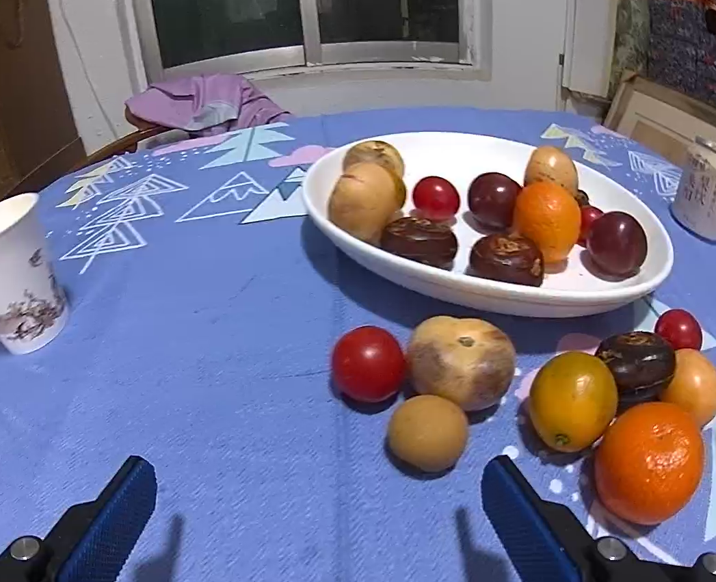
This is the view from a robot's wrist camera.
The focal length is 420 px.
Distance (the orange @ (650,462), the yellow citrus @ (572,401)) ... 1.5 in.
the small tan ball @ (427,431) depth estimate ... 5.4 in.
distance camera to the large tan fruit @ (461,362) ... 6.0 in.
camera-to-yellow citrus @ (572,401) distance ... 5.3 in.
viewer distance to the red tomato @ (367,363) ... 6.2 in.
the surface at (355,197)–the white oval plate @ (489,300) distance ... 3.4 in.
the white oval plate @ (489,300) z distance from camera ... 7.1 in.
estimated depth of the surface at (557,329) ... 8.2 in.
